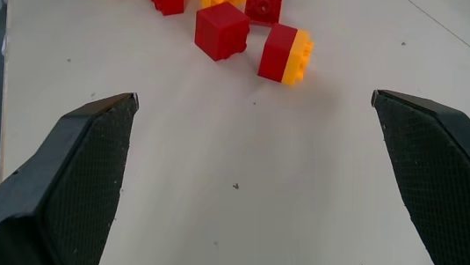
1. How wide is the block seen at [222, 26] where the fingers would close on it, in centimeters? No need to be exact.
Best guess: 4 cm.
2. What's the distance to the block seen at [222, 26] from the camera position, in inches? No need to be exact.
The block seen at [222, 26] sits about 10 in away.
